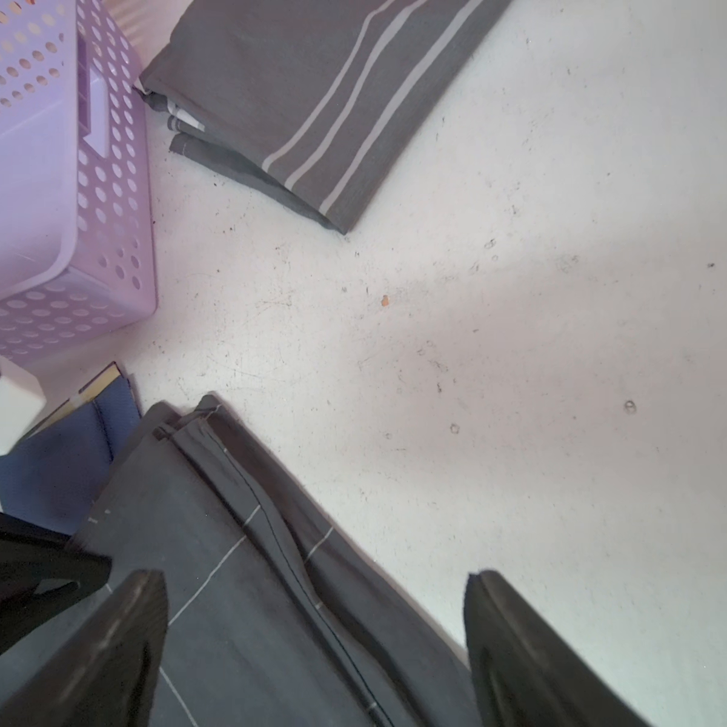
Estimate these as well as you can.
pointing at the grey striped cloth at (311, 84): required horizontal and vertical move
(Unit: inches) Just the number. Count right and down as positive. -0.4, -4.8
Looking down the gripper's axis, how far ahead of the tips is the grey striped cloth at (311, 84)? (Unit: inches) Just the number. 10.2
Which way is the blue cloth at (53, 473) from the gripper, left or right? left
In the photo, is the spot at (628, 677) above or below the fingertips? below
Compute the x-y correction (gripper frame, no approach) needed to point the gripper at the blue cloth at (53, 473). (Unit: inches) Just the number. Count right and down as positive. -7.5, 4.0
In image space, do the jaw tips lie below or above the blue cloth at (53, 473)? below
